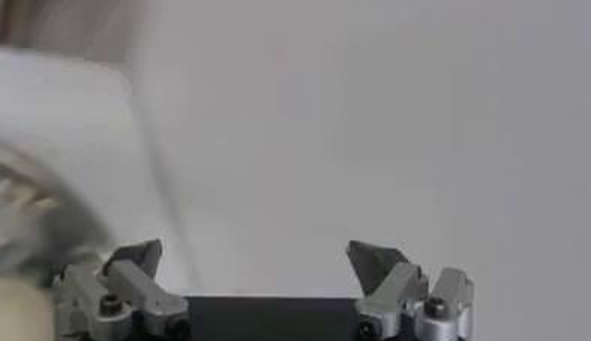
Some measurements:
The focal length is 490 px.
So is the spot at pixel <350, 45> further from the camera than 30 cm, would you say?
Yep
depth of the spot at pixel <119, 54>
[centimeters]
Looks like 86.7 cm.
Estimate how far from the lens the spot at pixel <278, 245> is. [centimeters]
Its depth is about 51.4 cm.
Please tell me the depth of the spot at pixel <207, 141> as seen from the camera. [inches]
24.8 in from the camera.
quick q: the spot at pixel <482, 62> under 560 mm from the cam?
Yep
